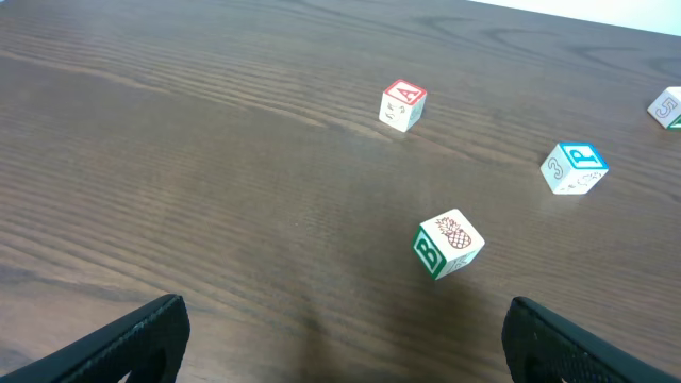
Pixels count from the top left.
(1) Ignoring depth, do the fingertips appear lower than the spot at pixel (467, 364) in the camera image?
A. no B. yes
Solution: A
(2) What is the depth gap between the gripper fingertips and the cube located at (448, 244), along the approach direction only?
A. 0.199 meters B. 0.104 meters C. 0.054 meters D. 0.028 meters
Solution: B
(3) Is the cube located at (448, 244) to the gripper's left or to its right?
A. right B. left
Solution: A
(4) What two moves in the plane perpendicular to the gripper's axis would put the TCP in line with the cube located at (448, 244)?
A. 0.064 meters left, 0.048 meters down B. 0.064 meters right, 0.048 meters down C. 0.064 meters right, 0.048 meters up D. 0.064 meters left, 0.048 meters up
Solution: B
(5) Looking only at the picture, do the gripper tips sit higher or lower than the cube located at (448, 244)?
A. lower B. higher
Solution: A
